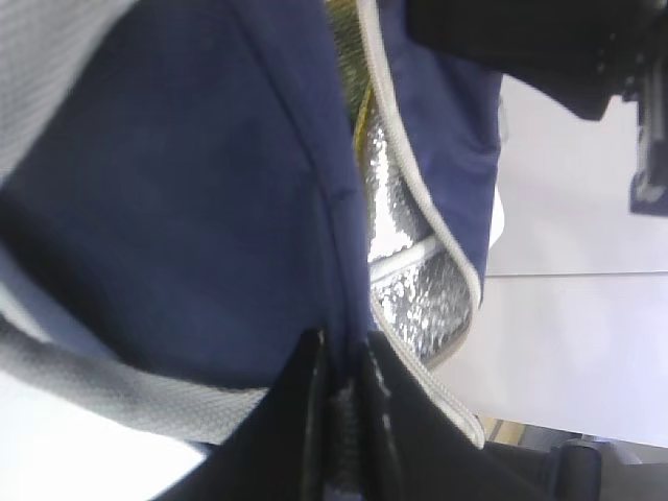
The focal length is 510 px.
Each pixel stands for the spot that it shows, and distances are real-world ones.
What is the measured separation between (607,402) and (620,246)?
0.901ft

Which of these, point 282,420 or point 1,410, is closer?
point 282,420

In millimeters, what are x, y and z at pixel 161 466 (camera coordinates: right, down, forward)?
(-108, 146, 325)

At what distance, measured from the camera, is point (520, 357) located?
863mm

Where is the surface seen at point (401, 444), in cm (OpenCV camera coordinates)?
(1.0, 3.0, 7.3)

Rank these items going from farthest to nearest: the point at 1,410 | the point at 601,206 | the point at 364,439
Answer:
the point at 601,206 > the point at 1,410 > the point at 364,439

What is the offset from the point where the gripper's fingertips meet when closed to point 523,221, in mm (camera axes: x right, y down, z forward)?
(274, -49, 632)

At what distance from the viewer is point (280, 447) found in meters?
0.07

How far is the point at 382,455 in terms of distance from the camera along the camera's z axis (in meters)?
0.07

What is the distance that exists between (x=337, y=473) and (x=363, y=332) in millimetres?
27

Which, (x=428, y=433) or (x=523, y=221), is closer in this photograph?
(x=428, y=433)

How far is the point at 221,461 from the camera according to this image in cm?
6.9

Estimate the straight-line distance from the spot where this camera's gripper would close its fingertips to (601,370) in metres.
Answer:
0.80

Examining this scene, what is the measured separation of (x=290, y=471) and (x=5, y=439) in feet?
0.86

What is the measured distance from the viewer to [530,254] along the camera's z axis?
771 millimetres

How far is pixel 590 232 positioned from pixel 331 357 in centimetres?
70.0

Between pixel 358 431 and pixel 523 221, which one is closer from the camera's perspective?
pixel 358 431

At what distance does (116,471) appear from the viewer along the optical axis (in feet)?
1.00

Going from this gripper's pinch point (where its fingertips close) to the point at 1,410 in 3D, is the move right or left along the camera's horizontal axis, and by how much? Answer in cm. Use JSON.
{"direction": "left", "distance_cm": 16.9}

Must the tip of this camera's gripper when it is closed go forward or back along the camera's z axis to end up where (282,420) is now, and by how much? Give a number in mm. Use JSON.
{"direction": "back", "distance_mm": 40}

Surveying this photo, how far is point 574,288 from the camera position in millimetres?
755

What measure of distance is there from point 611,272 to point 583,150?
18.2 centimetres

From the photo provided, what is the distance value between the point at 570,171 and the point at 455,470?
0.69 m

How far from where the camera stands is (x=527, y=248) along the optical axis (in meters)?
0.77

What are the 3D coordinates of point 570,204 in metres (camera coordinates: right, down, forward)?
(0.322, -0.040, 0.704)

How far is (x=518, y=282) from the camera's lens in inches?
31.45

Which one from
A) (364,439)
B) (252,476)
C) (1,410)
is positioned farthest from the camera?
(1,410)
